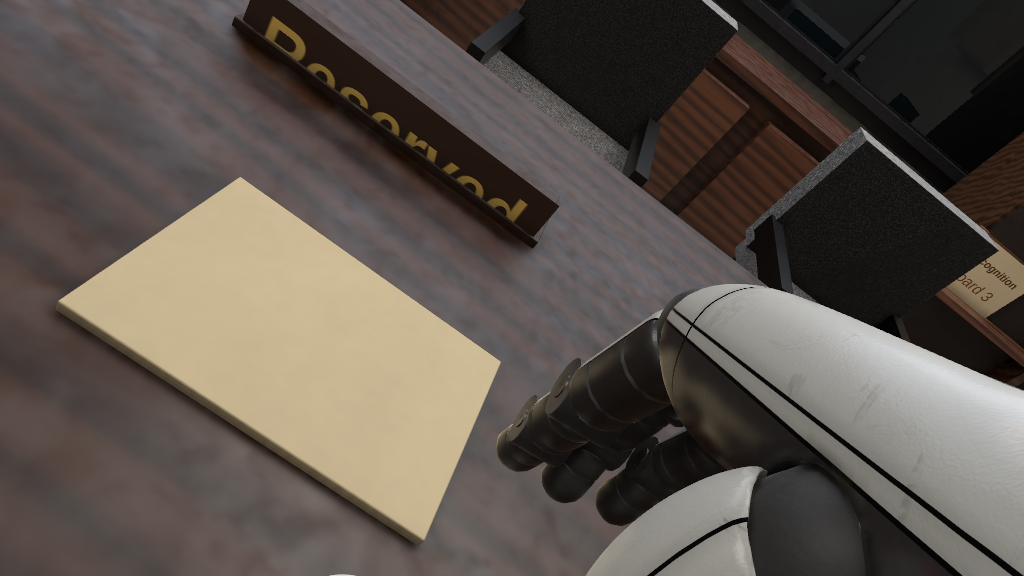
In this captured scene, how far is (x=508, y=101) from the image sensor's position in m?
1.233

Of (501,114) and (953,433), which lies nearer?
(953,433)

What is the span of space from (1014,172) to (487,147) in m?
2.731

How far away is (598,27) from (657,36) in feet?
0.582

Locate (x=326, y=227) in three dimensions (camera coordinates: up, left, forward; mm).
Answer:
(67, 205, 747)

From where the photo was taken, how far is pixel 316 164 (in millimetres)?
808

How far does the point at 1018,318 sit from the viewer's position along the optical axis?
286.0 cm

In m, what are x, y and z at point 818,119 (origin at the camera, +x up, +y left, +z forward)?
(0.671, -1.220, 2.691)

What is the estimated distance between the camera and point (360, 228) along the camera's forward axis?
77.8cm

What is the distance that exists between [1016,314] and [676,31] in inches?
80.93

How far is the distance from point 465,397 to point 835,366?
0.593m

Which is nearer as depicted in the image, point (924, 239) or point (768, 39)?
point (924, 239)

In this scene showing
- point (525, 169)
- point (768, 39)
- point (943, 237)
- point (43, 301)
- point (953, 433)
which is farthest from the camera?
point (768, 39)

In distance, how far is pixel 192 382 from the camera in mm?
530

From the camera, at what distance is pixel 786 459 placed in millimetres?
105

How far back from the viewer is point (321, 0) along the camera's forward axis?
1.078m

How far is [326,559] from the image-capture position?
0.513 meters

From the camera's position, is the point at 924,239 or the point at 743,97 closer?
the point at 924,239

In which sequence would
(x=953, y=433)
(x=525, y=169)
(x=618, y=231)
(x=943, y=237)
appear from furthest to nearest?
1. (x=943, y=237)
2. (x=618, y=231)
3. (x=525, y=169)
4. (x=953, y=433)

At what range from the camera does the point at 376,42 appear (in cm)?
109.2

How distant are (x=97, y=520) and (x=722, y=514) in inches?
18.73

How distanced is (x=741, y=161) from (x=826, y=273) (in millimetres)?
666

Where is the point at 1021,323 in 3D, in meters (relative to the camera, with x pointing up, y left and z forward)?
(-0.151, -2.162, 2.868)
